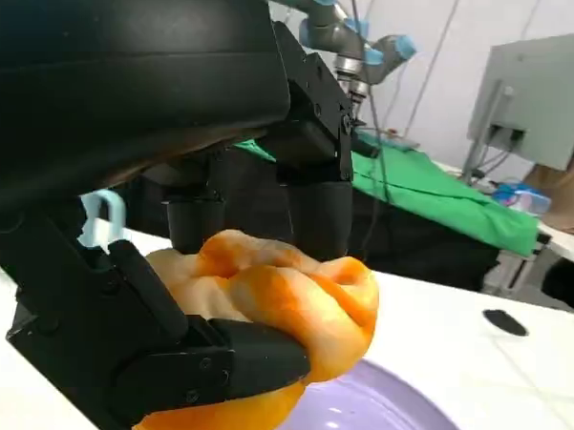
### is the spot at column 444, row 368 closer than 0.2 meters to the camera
No

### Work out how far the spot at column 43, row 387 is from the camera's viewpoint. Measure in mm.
I'd say 235 millimeters.

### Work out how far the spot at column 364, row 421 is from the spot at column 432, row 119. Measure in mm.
Around 1792 millimeters.

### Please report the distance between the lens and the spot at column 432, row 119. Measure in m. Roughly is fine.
1.82 meters or so.

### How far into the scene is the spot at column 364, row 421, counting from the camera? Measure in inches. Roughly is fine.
The spot at column 364, row 421 sits about 10 inches away.

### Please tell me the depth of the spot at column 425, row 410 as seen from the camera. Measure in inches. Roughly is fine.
Depth: 11 inches.

